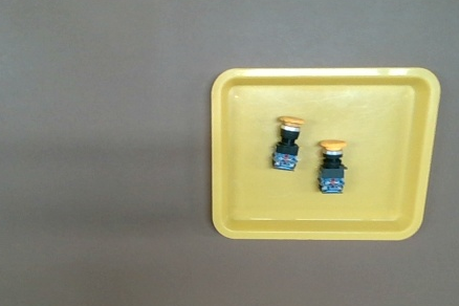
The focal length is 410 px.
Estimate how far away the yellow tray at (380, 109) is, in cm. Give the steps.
Physical size: about 33.3 cm
Edge pixels: (213, 154), (431, 154)
Size in the image = 431 - 213 = 218 px
Distance from the camera = focal length * physical size / size in the image = 410 * 33.3 / 218 = 62.6 cm
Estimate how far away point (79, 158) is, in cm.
66.3
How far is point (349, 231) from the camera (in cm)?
65.6
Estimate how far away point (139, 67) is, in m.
0.621
